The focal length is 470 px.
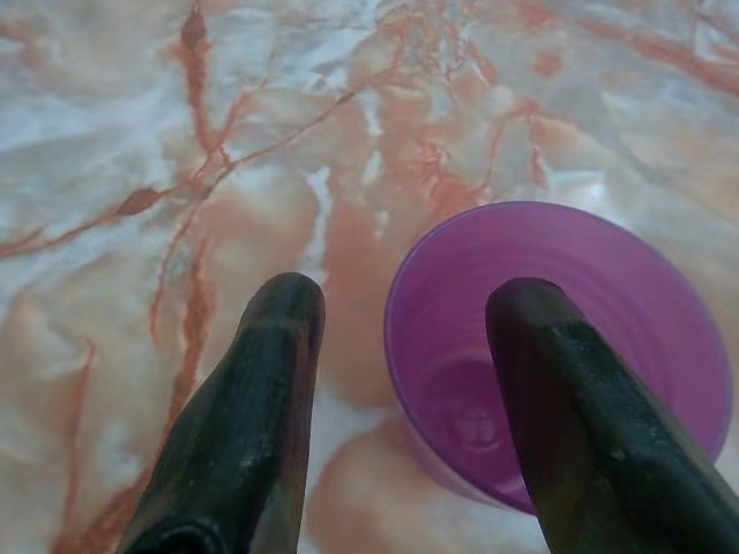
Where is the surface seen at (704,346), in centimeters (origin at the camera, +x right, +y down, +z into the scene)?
(7.9, 1.6, 11.1)

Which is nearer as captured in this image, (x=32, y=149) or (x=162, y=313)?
(x=162, y=313)

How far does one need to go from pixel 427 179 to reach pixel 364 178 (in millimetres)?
32

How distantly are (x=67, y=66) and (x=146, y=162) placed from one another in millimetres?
106

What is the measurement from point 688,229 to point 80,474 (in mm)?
278

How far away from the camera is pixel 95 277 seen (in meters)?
0.208

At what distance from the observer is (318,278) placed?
208mm

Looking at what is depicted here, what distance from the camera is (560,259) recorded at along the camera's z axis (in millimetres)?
134

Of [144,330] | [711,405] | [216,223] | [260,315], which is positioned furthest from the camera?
[216,223]

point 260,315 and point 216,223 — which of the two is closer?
point 260,315

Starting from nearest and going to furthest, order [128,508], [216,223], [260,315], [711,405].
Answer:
1. [260,315]
2. [711,405]
3. [128,508]
4. [216,223]

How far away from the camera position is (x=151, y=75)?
0.282 m

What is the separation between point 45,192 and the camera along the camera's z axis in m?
0.234

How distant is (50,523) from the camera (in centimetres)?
15.7

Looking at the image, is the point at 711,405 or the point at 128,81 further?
the point at 128,81

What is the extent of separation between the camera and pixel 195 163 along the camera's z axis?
244 millimetres

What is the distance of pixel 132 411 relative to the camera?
17.6cm

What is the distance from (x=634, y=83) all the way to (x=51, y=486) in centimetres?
35.1

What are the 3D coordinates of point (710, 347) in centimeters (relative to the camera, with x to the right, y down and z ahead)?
(7.9, 1.7, 11.0)

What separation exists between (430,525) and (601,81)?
0.265 m

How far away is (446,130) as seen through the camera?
0.845 ft

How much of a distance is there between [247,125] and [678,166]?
0.232 meters

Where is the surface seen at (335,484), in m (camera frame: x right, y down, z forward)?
(-0.013, 0.072, 0.164)
